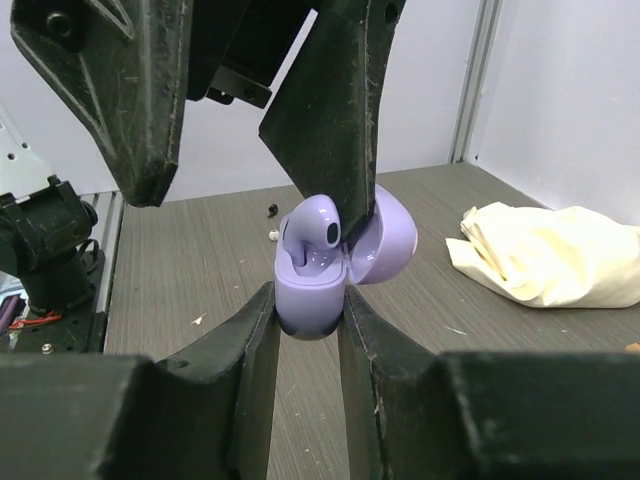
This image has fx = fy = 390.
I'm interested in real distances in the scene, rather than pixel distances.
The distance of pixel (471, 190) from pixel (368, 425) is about 75 cm.
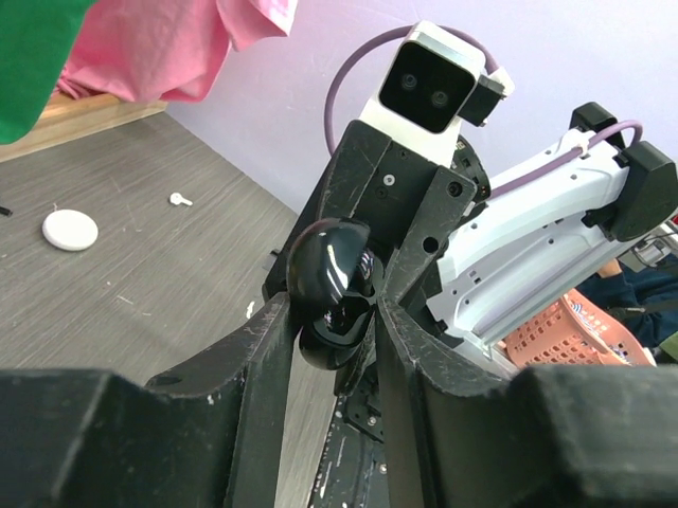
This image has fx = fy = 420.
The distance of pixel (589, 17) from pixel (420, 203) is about 56 cm.
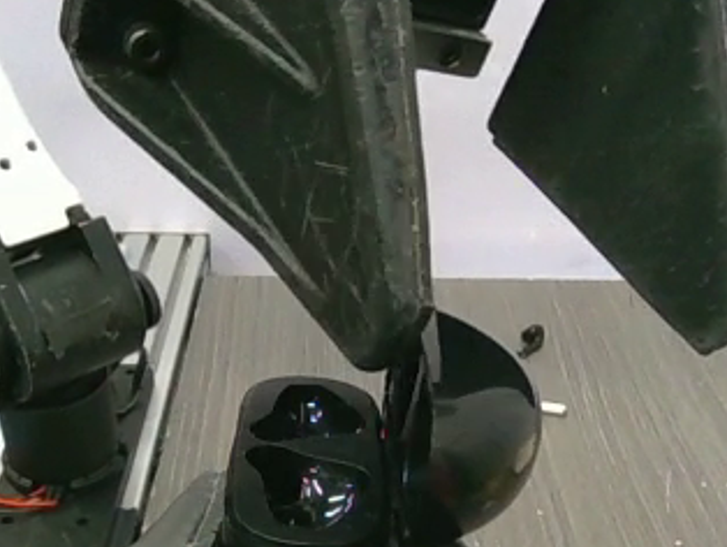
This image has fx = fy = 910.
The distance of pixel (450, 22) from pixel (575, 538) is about 35 cm.
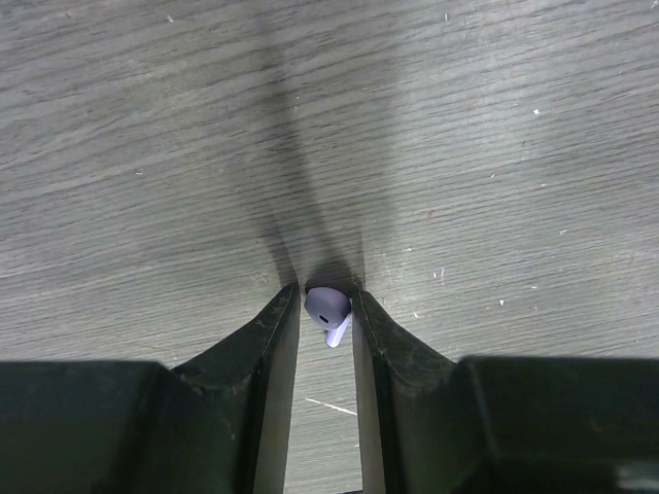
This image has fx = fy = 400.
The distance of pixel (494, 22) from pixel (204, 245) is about 10 cm.
